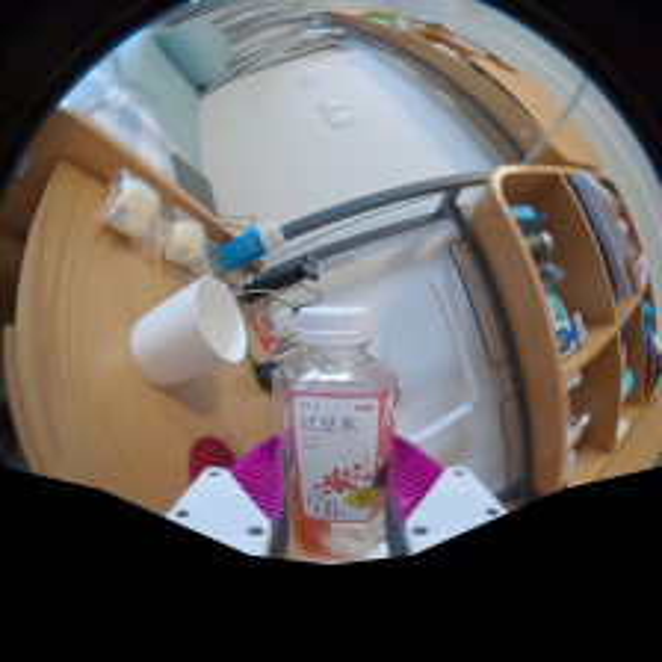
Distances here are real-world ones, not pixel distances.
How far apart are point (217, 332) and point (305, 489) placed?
17.5cm

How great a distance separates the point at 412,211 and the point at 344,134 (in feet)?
1.193

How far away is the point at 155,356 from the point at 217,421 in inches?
4.98

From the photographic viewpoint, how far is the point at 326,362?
11.2 cm

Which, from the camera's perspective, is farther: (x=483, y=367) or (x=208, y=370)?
(x=483, y=367)

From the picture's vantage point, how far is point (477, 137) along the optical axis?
58.8 cm

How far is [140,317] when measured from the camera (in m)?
0.196

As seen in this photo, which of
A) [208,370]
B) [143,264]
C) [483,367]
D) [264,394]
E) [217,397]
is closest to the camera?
[208,370]

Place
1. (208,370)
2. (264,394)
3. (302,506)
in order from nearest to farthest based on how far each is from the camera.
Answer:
(302,506), (208,370), (264,394)

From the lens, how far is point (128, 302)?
0.600 feet

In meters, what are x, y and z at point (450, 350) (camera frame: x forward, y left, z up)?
(0.593, -0.294, -0.049)

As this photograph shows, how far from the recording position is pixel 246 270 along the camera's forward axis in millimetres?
498

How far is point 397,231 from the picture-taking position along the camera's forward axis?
1.899ft

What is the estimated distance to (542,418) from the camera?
38.9cm

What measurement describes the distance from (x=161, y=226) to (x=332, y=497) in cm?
28.7

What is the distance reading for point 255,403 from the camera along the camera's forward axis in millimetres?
374

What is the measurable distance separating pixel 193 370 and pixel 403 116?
0.975 meters

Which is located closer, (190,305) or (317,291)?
(190,305)

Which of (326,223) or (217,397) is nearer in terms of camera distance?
(217,397)

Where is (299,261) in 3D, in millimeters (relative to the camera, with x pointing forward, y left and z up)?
(450, 58, 123)

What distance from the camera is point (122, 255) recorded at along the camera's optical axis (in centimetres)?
18.3

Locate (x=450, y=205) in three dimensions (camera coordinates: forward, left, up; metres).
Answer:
(0.486, -0.265, 0.279)

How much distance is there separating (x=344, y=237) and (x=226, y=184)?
1.469 feet
